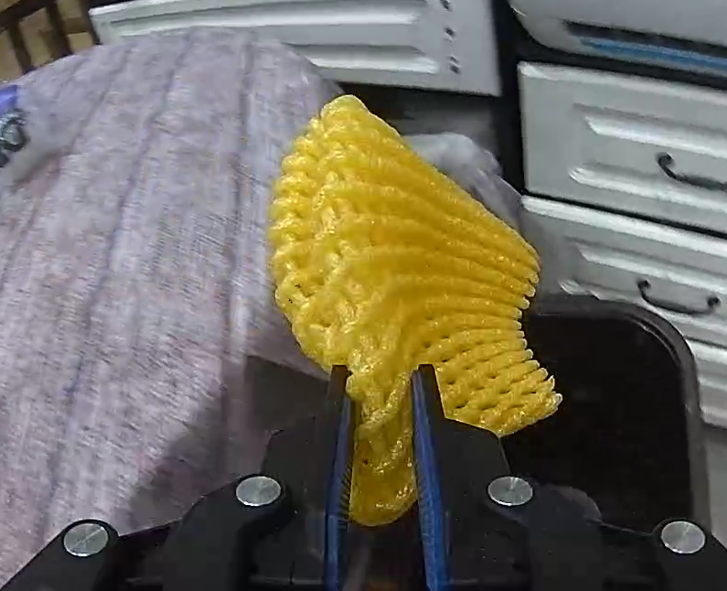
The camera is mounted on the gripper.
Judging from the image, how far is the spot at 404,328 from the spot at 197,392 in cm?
11.6 cm
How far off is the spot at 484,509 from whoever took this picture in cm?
7.9 cm
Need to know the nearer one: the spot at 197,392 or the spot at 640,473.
the spot at 197,392
